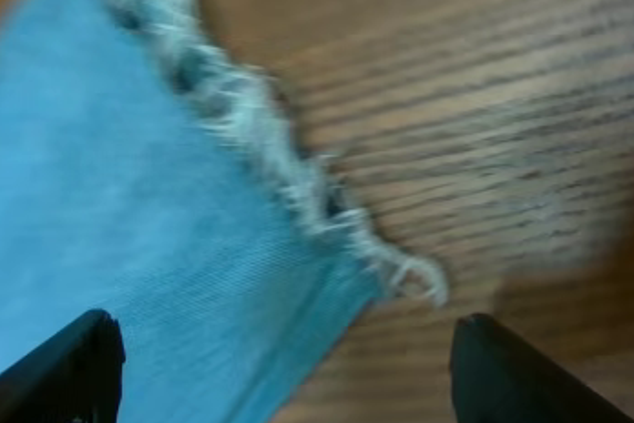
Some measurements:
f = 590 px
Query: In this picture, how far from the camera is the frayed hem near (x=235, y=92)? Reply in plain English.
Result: The depth at the frayed hem near (x=235, y=92) is 16 centimeters.
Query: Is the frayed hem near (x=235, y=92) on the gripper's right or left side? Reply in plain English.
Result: In this image, the frayed hem near (x=235, y=92) sits on the gripper's left.
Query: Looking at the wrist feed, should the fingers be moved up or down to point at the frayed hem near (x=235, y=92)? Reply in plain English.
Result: For the jaws to point directly at the frayed hem near (x=235, y=92), the camera frame direction is up.
